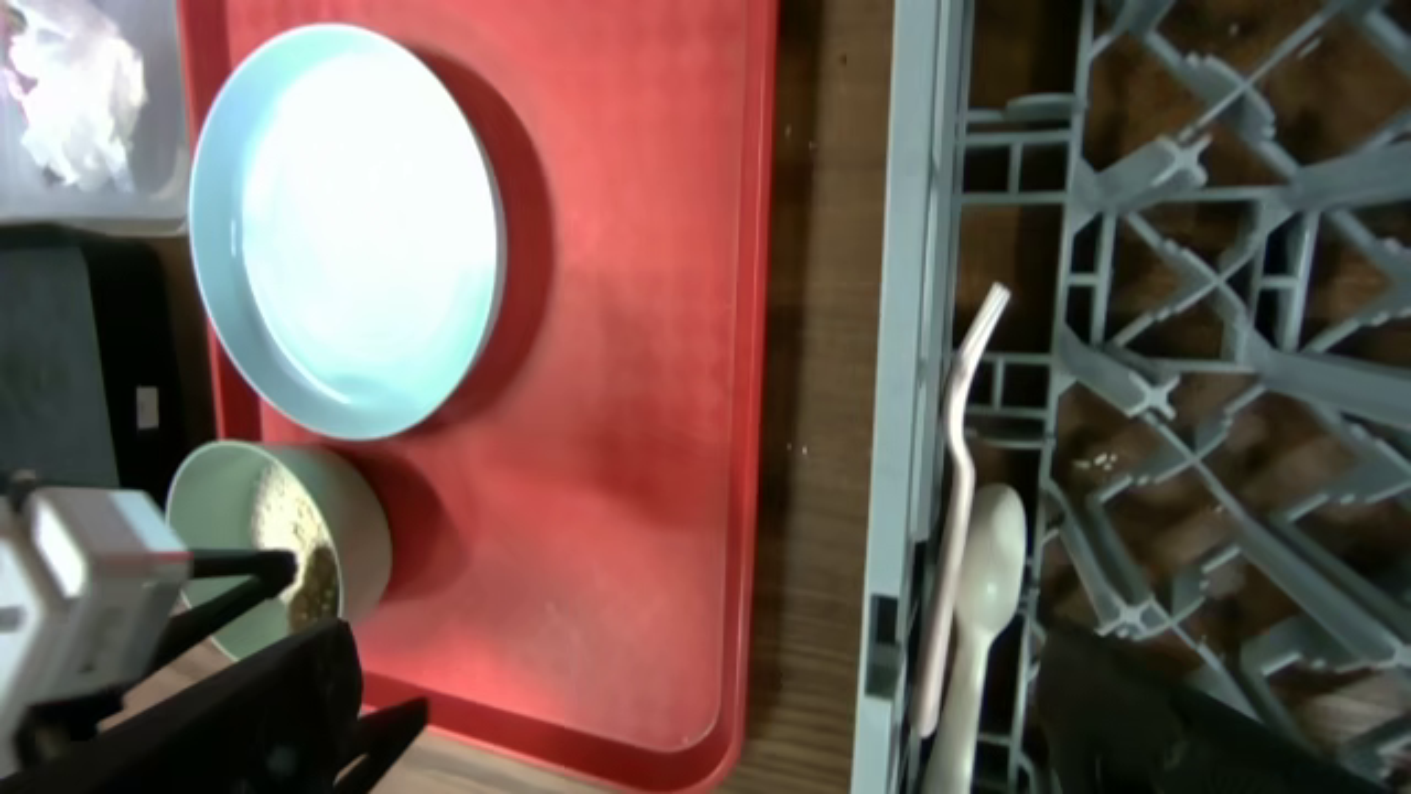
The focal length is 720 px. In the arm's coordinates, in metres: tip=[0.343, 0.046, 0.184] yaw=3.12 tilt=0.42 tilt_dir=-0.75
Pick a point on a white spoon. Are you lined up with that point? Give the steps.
White spoon: pixel (993, 565)
Where the gripper would land: (859, 413)
Error right in the image: about 0.049 m
Error up in the image: about -0.040 m
Image right, in the arm's axes = (cos(yaw), sin(yaw)) = (cos(3.12), sin(3.12)) = (-1.000, 0.022)
Image up, in the arm's axes = (-sin(yaw), cos(yaw)) = (-0.022, -1.000)
Move = error right * image right + error up * image up = 0.049 * (-1.000, 0.022) + (-0.040) * (-0.022, -1.000) = (-0.048, 0.041) m
Goal = tip + move = (0.343, 0.046) + (-0.048, 0.041) = (0.295, 0.087) m
Distance to move = sqrt((-0.048)^2 + 0.041^2) = 0.063 m
Lined up (within 0.02 m)? 0.063 >= 0.02, so no
